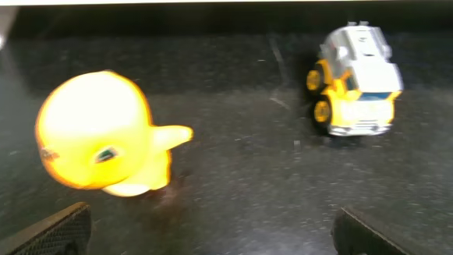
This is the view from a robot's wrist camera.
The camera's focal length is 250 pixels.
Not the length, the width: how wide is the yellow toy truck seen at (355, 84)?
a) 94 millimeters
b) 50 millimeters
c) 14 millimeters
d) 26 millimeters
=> a
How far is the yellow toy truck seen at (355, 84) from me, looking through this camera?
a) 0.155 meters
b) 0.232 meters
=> b
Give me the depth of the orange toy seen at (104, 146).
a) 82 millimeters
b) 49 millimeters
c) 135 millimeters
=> c
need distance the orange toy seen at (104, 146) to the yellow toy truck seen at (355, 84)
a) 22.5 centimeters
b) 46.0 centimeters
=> a
